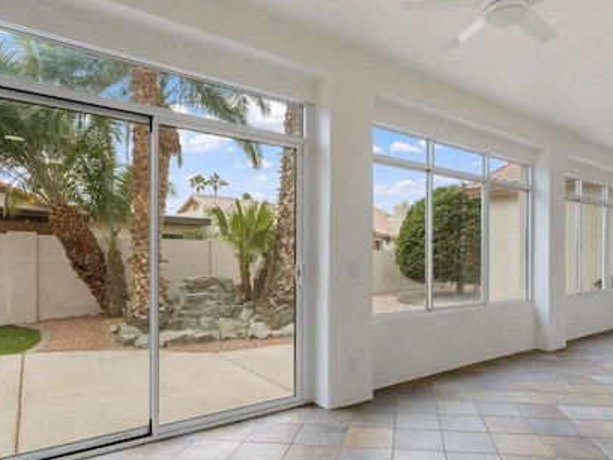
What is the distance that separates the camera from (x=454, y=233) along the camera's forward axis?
4416 millimetres

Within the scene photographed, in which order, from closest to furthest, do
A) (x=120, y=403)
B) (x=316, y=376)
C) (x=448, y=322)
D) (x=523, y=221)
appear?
(x=120, y=403)
(x=316, y=376)
(x=448, y=322)
(x=523, y=221)

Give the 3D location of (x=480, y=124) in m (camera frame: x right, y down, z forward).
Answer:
(1.87, -1.13, 4.30)

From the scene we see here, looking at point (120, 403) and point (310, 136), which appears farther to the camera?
point (310, 136)

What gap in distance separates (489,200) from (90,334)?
13.5 feet

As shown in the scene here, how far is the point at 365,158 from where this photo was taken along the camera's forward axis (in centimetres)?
353

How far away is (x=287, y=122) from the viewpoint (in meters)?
3.49

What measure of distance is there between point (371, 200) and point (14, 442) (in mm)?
2869

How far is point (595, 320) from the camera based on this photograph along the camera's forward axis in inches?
233

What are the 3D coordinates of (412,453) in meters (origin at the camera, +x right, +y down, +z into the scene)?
(0.67, 1.40, 2.45)

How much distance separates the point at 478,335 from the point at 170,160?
3597 mm

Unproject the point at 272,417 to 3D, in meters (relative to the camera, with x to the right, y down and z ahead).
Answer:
(-0.24, 1.44, 3.15)

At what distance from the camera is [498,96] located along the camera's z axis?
13.8 ft

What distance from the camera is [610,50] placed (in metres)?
3.17

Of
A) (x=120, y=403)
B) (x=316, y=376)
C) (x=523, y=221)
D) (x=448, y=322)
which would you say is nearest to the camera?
(x=120, y=403)

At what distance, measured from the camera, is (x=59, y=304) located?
2.78 m

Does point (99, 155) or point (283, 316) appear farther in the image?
point (283, 316)

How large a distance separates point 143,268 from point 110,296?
0.87 feet

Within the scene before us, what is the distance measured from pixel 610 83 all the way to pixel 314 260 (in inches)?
131

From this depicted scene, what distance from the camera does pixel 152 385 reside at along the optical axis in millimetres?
2881

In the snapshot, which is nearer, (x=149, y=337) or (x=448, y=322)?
(x=149, y=337)

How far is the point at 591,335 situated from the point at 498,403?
150 inches

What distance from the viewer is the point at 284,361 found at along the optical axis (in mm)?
3409
